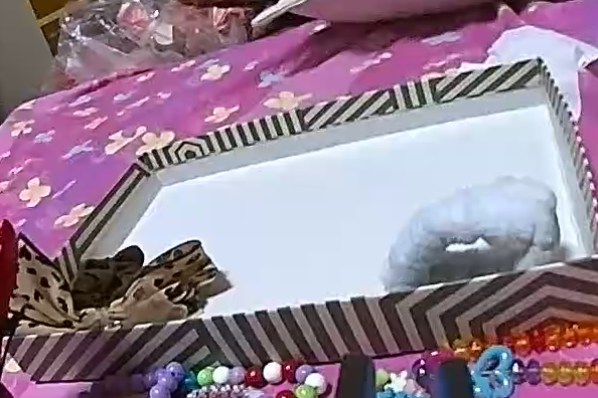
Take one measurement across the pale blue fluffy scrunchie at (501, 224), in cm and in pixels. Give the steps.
Physical size ≈ 7.0 cm
Edge pixels: (392, 245), (556, 215)
Size in the image = √((556 - 392)² + (245 - 215)²) = 167 px
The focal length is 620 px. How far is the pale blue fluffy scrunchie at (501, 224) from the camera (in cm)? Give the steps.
Distance from the camera = focal length × physical size / size in the image = 620 × 7.0 / 167 = 26.0 cm
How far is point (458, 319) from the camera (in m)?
0.251
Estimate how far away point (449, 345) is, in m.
0.260
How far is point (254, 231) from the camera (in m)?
0.392
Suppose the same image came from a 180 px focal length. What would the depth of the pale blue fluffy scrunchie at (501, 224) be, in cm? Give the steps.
Distance from the camera = focal length × physical size / size in the image = 180 × 7.0 / 167 = 7.5 cm
